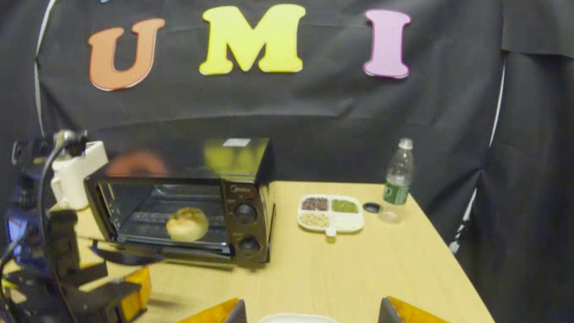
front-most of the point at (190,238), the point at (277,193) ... The point at (190,238).
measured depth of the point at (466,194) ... 950 millimeters.
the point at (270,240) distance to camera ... 549 millimeters.
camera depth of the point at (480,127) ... 851 millimeters.
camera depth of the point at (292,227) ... 598 millimeters.
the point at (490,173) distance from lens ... 838 millimeters.
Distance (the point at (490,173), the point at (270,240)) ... 884 millimeters.
